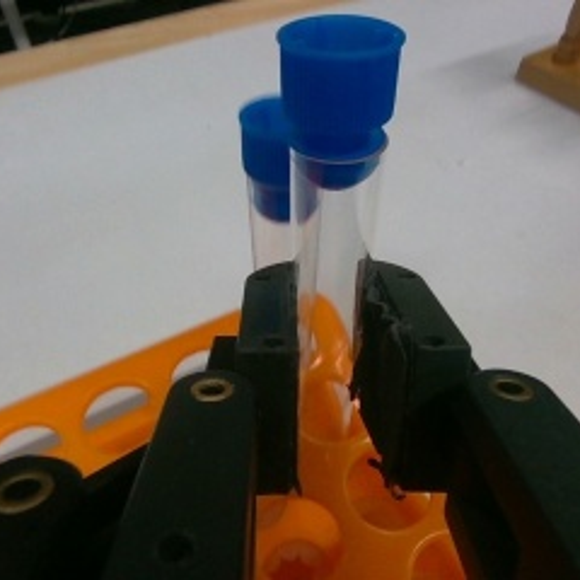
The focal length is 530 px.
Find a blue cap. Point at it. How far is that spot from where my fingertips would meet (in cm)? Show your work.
Where the fingertips would meet: pixel (324, 326), depth ≈ 11.4 cm
Blue cap: pixel (341, 73), depth ≈ 5.5 cm
Ahead = object depth - fingertip depth = 5.5 - 11.4 = -5.9 cm
Right of the fingertips ≈ -0.3 cm
Down from the fingertips ≈ -3.0 cm
Total distance = sqrt(ahead^2 + right^2 + down^2) = sqrt((-5.9)^2 + (-0.3)^2 + (-3.0)^2) = 6.6 cm
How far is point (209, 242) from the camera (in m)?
0.233
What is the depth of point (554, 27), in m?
0.377
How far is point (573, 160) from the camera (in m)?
0.271
